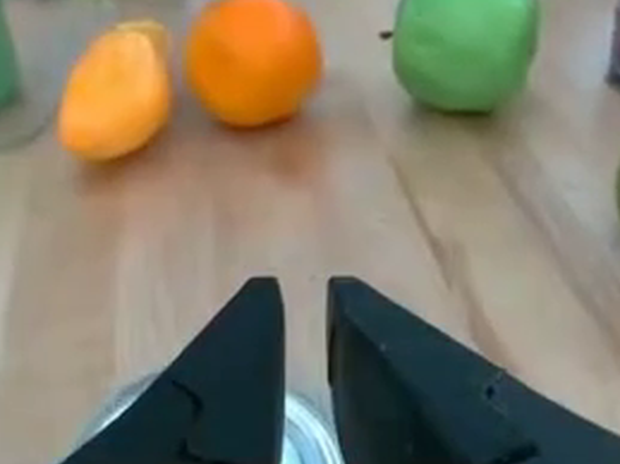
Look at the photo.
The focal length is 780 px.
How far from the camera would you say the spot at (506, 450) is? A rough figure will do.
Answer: 0.06 metres
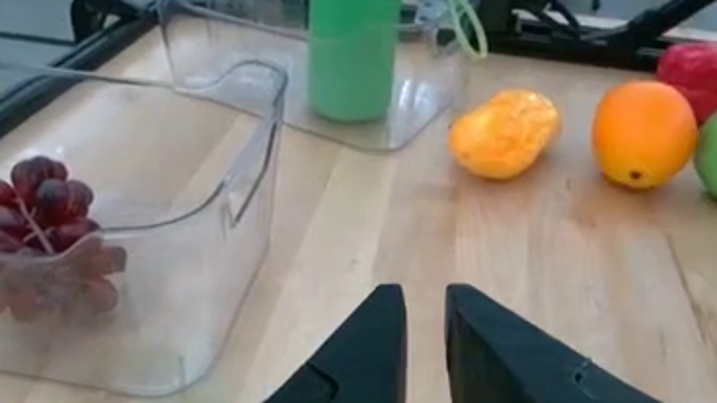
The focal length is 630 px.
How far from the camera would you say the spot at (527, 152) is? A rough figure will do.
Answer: 0.44 metres
